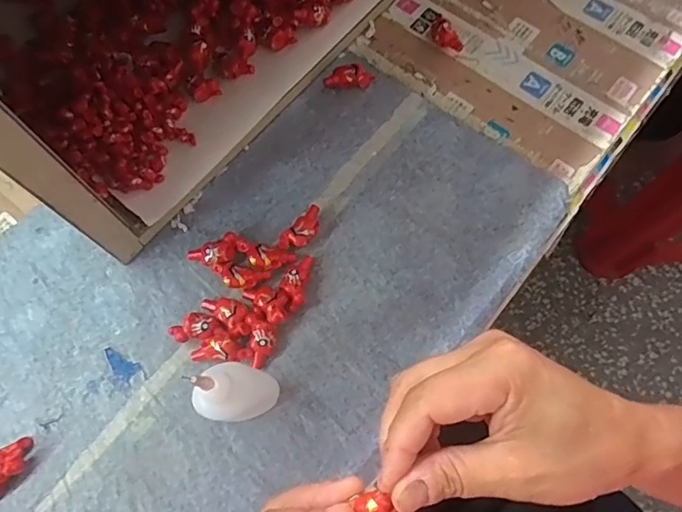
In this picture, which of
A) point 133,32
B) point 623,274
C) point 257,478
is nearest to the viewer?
point 257,478

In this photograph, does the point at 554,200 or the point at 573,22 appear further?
the point at 573,22

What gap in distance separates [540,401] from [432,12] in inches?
13.21

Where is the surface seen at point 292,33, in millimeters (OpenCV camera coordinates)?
(-37, -172, 385)

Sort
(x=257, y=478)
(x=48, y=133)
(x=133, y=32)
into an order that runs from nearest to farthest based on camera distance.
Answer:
1. (x=257, y=478)
2. (x=48, y=133)
3. (x=133, y=32)

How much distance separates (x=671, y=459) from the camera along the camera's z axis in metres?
0.227

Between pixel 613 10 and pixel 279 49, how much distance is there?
0.279m

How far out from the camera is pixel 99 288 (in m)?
0.342

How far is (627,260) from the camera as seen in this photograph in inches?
40.19

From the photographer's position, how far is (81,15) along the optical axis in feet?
1.310

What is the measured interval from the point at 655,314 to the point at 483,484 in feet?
3.349

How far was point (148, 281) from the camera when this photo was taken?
34.3 cm

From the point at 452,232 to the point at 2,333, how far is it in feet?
1.021

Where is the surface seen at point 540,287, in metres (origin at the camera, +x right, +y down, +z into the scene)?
(0.427, 0.068, 1.070)

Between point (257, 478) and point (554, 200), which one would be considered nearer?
point (257, 478)

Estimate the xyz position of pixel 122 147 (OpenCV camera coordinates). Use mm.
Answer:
(-153, -76, 352)

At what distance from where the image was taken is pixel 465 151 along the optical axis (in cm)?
37.4

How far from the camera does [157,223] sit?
0.353 metres

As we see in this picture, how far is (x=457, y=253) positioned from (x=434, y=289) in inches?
1.21

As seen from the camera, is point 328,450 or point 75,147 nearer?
point 328,450

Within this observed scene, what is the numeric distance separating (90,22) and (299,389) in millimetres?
329

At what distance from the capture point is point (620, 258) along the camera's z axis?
40.02 inches

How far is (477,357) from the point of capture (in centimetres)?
22.1
